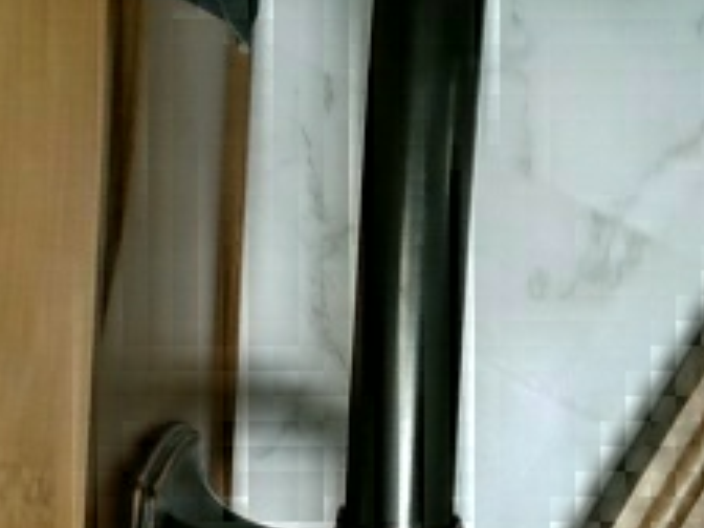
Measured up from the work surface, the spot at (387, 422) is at seventy-nine millimetres.
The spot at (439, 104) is seventy-nine millimetres above the work surface.
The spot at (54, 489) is one hundred twenty-two millimetres above the work surface.
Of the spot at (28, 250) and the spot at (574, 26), the spot at (574, 26) is lower.
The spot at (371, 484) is seventy-nine millimetres above the work surface.
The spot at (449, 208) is seventy-eight millimetres above the work surface.
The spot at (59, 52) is one hundred twenty-three millimetres above the work surface.
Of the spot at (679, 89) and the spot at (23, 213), the spot at (23, 213) is higher.
